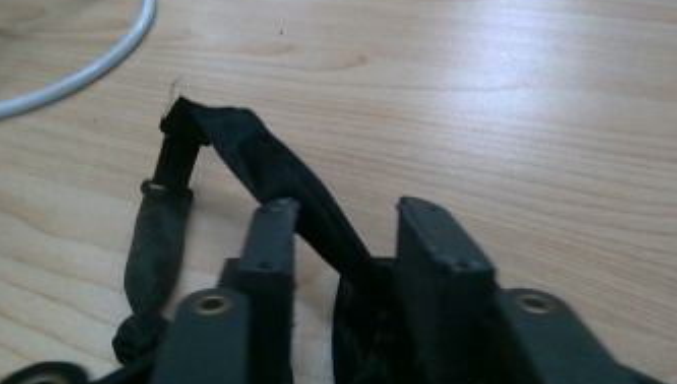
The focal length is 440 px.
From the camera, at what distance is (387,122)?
169 millimetres

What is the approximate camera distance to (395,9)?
214mm

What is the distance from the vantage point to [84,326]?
0.120 meters

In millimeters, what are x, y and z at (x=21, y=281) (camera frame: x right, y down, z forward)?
(-98, 27, 129)

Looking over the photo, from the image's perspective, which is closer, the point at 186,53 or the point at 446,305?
the point at 446,305

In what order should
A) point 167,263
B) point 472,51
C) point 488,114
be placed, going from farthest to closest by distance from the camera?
point 472,51, point 488,114, point 167,263

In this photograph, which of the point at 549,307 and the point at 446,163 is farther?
the point at 446,163

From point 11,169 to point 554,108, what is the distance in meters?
0.204

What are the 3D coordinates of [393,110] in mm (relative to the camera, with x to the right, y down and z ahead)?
(21, -31, 173)

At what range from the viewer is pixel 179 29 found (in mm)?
207

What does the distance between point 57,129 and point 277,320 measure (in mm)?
147

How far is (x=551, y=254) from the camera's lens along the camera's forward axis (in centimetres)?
13.5

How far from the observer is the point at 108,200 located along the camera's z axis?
0.147m

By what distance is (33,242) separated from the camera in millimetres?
137

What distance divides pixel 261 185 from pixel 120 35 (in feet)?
0.515

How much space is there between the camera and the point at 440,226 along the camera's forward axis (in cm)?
8.7

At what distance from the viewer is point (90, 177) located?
15.3 centimetres

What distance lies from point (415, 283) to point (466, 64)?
131 mm

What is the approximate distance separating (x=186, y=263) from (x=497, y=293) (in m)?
0.094

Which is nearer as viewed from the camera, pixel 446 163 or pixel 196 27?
pixel 446 163

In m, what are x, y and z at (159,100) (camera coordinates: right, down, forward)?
(-0.073, -0.037, 0.177)

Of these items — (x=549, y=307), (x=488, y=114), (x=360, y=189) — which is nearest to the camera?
(x=549, y=307)

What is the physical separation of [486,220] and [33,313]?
140 millimetres
